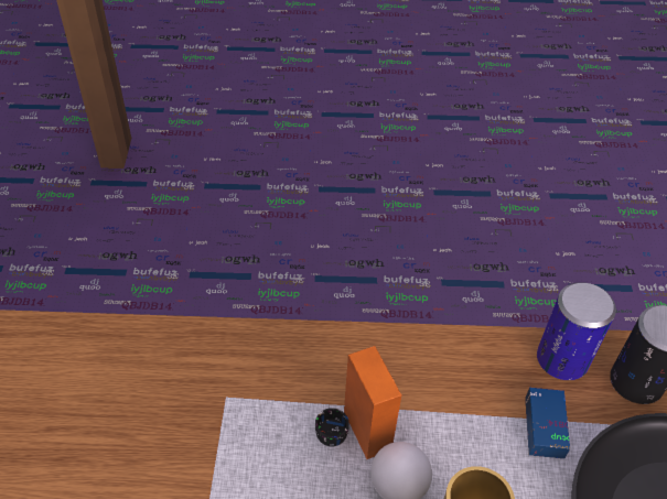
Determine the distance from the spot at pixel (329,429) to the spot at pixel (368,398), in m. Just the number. 0.127
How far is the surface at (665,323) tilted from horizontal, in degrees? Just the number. 0
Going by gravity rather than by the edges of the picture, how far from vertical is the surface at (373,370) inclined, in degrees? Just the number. 90
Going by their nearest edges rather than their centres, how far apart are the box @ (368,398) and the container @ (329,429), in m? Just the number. 0.004
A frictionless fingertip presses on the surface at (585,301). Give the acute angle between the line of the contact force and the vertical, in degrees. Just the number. 0
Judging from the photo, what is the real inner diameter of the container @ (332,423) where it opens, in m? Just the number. 0.034
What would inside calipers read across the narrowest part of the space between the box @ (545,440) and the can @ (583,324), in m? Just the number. 0.030
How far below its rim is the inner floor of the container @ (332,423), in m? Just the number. 0.020
